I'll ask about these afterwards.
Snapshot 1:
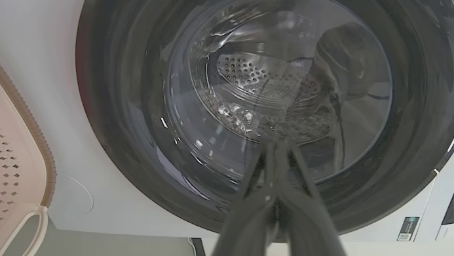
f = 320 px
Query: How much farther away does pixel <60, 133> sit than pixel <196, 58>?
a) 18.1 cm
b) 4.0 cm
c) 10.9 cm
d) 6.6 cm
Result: c) 10.9 cm
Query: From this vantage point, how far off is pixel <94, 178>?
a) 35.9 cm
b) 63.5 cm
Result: b) 63.5 cm
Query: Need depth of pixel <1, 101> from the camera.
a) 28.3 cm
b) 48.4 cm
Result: b) 48.4 cm
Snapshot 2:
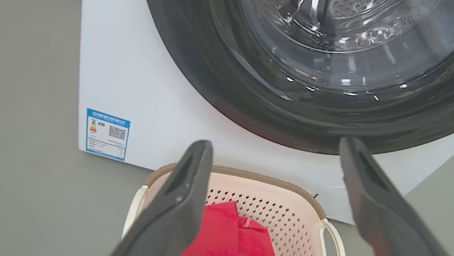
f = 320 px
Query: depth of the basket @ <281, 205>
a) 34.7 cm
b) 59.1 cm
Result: b) 59.1 cm
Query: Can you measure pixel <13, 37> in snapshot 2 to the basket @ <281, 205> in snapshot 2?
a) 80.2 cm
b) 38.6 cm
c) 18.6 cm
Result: a) 80.2 cm
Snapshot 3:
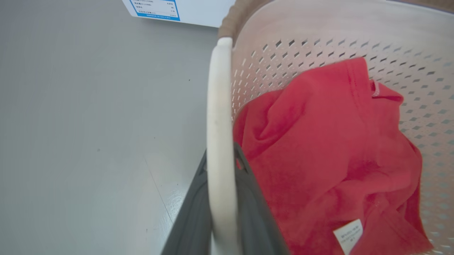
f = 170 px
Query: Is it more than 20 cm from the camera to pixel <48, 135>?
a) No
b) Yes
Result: b) Yes
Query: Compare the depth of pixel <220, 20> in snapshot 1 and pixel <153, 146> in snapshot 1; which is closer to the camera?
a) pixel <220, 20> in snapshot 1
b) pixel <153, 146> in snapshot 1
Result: a) pixel <220, 20> in snapshot 1
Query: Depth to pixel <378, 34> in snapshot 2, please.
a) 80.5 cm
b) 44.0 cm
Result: b) 44.0 cm
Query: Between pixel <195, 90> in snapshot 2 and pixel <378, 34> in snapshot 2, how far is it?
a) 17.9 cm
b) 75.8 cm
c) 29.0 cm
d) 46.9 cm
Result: c) 29.0 cm
